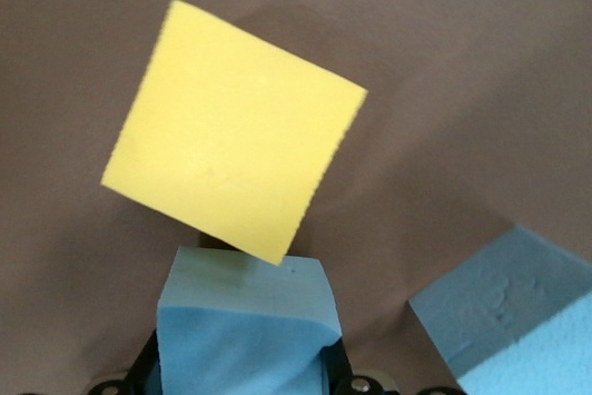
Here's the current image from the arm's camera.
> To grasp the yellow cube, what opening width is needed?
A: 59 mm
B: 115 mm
A: 59 mm
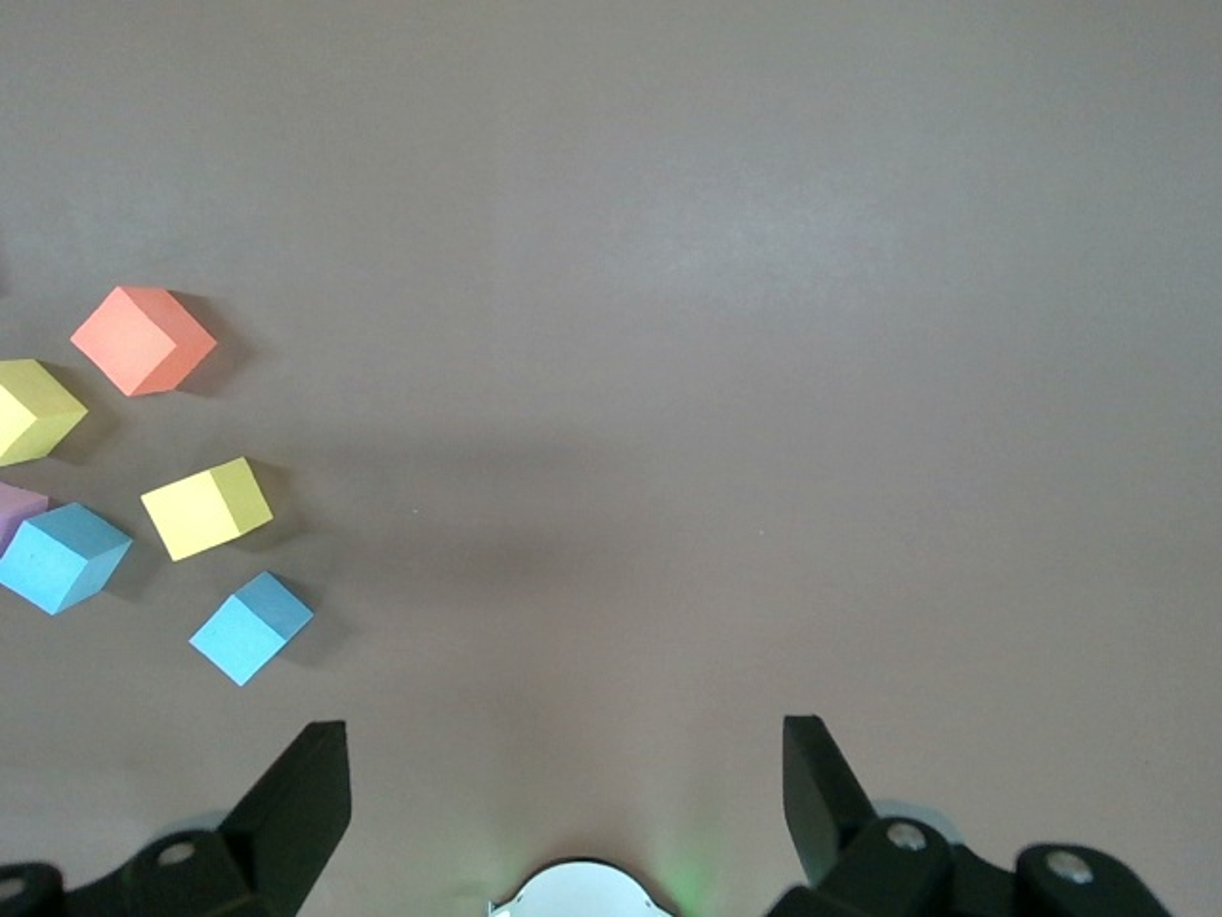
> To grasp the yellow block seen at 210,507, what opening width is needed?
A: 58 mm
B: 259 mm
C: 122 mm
A: 58 mm
